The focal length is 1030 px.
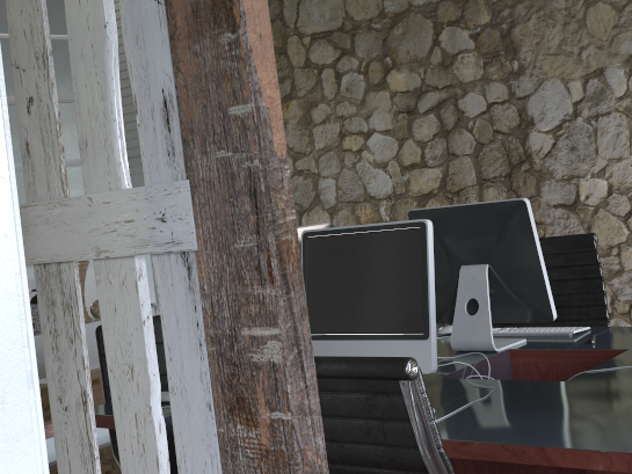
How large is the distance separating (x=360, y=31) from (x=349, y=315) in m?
2.43

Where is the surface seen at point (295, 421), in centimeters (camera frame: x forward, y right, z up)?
(165, -3, -28)

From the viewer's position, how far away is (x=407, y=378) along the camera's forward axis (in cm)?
189

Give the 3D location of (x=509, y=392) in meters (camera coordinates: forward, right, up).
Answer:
(2.80, 0.52, -0.41)

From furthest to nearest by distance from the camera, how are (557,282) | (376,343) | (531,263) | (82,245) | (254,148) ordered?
(557,282)
(531,263)
(376,343)
(82,245)
(254,148)

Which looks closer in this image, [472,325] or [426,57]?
[472,325]

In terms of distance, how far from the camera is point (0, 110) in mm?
1605

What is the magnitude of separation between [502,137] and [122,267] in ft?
9.96

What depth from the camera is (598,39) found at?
425 cm

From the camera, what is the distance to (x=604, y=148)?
4.30 meters

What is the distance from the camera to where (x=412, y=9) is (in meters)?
4.87

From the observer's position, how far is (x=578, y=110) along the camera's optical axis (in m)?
4.36

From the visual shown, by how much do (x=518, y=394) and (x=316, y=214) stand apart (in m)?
2.80

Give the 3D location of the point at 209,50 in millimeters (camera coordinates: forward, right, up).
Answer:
(1665, -175, 304)

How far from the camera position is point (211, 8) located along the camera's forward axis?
1.65 metres

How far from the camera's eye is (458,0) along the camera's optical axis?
4.70 metres

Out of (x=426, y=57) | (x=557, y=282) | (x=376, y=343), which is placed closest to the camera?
(x=376, y=343)

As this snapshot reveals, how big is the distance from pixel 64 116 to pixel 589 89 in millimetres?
2590

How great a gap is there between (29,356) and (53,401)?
0.49 meters

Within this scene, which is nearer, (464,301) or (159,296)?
(159,296)

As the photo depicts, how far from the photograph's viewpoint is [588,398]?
8.55 ft

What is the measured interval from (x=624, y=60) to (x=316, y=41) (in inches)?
68.4

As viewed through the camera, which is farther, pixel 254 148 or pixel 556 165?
pixel 556 165
